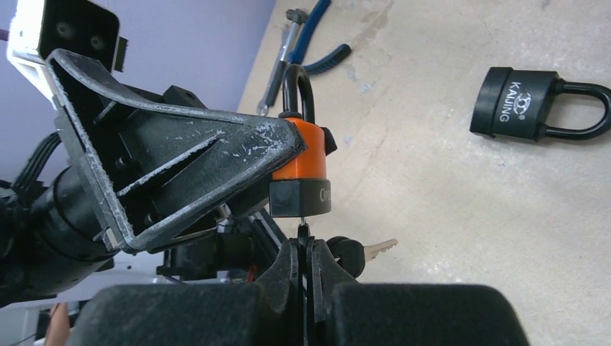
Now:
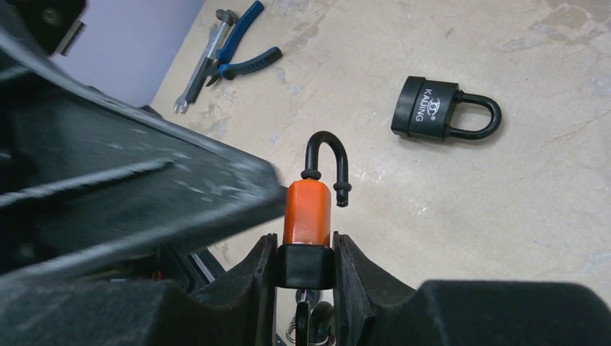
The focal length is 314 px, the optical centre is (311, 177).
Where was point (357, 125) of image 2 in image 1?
[433, 123]
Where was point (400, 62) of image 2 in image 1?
[482, 47]
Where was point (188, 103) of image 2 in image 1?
[268, 106]
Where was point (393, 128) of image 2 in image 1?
[472, 129]
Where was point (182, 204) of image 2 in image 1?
moved
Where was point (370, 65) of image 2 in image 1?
[446, 54]
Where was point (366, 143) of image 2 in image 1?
[444, 144]
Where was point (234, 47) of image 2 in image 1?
[305, 48]
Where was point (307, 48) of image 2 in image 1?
[376, 41]
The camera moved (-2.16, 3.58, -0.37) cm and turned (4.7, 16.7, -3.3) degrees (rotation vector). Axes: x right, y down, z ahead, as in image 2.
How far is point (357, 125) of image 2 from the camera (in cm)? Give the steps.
Match in image 1: (433, 123)
Lens distortion: small
Corrected for the turn = (433, 123) rotated by (-4.7, -16.7, 3.3) degrees = (337, 156)
Shift in y = 156 - 125 = 31 px
Pixels from centre = 156 - 177 = -21 px
Depth = (focal length * move down - pixels from centre * move ahead) / shift = (314 * 3.58 - (-21) * (-0.37)) / 31 = (1124.12 - 7.77) / 31 = 1116.35 / 31 = 36.0 cm
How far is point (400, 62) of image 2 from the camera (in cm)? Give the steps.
Match in image 1: (482, 47)
Lens distortion: small
Corrected for the turn = (482, 47) rotated by (-4.7, -16.7, 3.3) degrees = (379, 94)
Shift in y = 94 - 62 = 32 px
Pixels from centre = 94 - 177 = -83 px
Depth = (focal length * move down - pixels from centre * move ahead) / shift = (314 * 3.58 - (-83) * (-0.37)) / 32 = (1124.12 - 30.71) / 32 = 1093.41 / 32 = 34.2 cm
